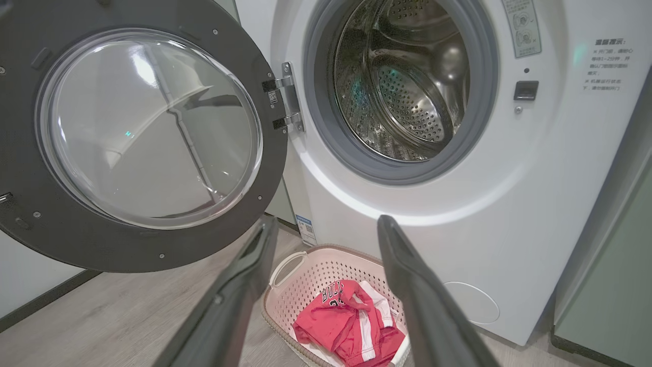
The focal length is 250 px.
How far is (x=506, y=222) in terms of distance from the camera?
0.365m

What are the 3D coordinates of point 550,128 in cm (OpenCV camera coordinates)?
(25.9, -8.9, 28.0)

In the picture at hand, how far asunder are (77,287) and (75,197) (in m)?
0.867

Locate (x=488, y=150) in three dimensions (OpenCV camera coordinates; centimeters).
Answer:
(22.9, -7.7, 35.0)

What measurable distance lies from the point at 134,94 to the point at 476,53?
469 millimetres

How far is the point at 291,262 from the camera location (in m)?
0.583

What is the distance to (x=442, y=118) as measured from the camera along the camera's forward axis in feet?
2.364

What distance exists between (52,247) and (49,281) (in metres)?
0.817

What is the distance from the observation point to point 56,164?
313 millimetres

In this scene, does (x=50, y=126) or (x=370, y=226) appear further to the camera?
(x=370, y=226)

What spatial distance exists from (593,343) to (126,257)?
77.9 cm

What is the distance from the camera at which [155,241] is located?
1.390 ft

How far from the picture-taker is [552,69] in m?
0.261

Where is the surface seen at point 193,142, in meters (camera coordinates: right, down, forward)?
(-0.230, -0.107, 0.427)

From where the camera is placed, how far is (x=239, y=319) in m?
0.067

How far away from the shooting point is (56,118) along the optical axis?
30.1 cm

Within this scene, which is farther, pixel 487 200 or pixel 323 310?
pixel 323 310

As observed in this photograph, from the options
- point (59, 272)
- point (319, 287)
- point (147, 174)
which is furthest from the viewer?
point (59, 272)

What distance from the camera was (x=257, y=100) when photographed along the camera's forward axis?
1.567 feet

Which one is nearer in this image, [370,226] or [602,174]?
[602,174]

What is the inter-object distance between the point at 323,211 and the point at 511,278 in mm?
417

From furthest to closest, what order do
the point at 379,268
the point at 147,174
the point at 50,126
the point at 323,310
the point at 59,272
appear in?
the point at 59,272
the point at 379,268
the point at 323,310
the point at 147,174
the point at 50,126

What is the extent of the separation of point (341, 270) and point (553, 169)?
1.532ft
